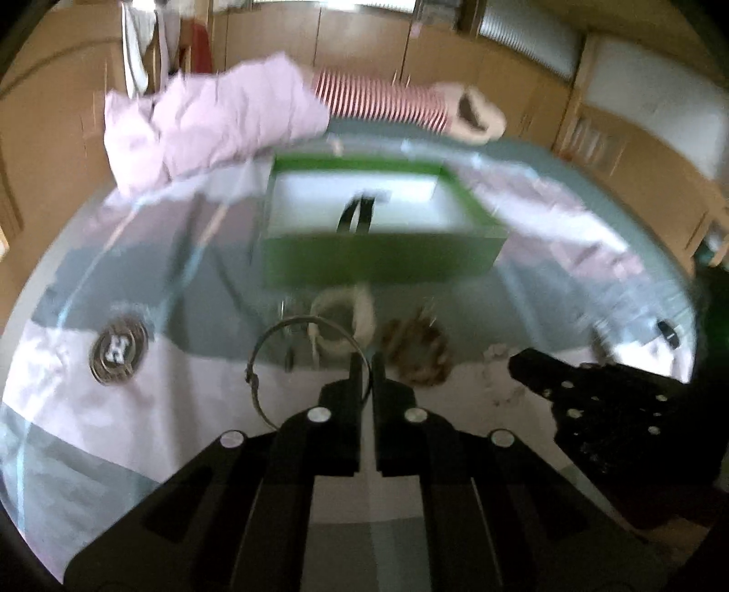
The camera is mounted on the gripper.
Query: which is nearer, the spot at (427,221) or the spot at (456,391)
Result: spot at (456,391)
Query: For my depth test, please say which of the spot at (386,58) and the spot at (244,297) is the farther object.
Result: spot at (386,58)
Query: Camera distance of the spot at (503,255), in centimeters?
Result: 38.7
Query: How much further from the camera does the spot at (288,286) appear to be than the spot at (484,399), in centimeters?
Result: 5.8
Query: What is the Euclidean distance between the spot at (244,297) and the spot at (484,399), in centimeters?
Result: 25.4
